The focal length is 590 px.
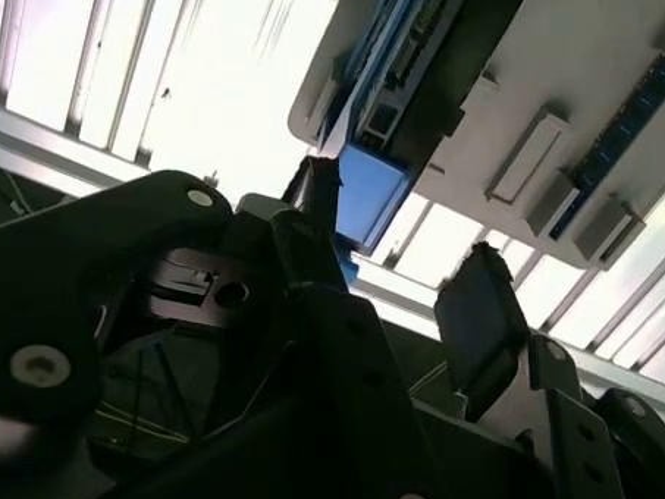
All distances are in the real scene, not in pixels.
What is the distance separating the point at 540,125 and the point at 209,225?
0.248m

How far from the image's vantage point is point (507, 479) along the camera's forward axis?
8.4cm

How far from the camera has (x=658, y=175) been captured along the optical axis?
32.4cm

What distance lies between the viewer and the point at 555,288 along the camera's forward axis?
374 mm

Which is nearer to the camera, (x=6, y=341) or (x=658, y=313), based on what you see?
(x=6, y=341)

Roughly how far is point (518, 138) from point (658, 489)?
0.245 metres

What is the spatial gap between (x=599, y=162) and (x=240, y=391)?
0.883 ft

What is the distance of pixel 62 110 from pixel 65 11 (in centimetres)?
5.3

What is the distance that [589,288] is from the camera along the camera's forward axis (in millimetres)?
373

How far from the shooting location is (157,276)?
10.0 centimetres

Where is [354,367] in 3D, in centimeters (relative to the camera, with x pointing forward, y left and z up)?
(7.9, -0.3, -1.6)

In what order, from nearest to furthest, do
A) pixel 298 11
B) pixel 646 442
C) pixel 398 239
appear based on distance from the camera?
pixel 646 442, pixel 298 11, pixel 398 239

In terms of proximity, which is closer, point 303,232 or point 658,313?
point 303,232

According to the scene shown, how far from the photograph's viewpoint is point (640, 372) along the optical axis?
1.331ft

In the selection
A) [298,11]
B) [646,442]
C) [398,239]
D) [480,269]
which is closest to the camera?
[646,442]

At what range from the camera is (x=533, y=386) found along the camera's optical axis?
0.341 feet

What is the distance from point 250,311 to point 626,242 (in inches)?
11.05

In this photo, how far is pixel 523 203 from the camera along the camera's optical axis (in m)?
0.332

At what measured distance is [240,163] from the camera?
1.117 ft

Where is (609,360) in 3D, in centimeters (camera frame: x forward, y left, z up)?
(40.4, -19.8, -7.9)

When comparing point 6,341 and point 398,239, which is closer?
point 6,341

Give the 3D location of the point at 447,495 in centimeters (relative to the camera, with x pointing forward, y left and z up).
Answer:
(6.6, -1.3, -2.8)

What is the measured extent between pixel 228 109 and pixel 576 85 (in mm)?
186
